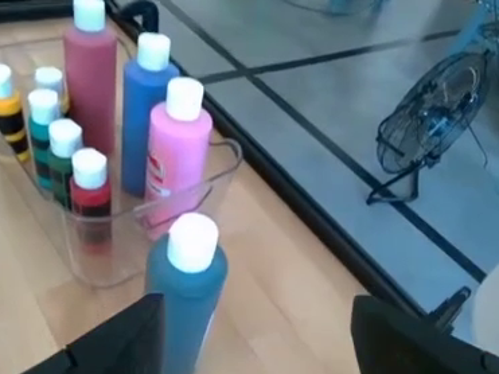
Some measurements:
**In OpenGL-style texture coordinates with v = 0 at the bottom of the image, which has the greater v, the tall pink bottle near column 180, row 121 or the white cap near column 193, row 233? Format: JSON**
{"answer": "the tall pink bottle"}

**To slide the tall pink bottle near column 180, row 121 toward the small red paint bottle near column 92, row 183, which way should I push it, left or right, from the camera's view? Format: JSON**
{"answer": "left"}

**Answer true or false: the white cap near column 193, row 233 is to the right of the small red paint bottle near column 92, row 183. Format: JSON**
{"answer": "true"}

**If this photo were turned upside down, which would then appear higher in it: the white cap near column 193, row 233 or the tall pink bottle near column 180, row 121? Format: JSON**
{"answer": "the white cap"}

**If a second camera were placed far out along the first camera's view direction, facing back at it, which object would it see as closer, the white cap near column 193, row 233 or the small red paint bottle near column 92, row 183? Format: JSON**
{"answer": "the small red paint bottle"}

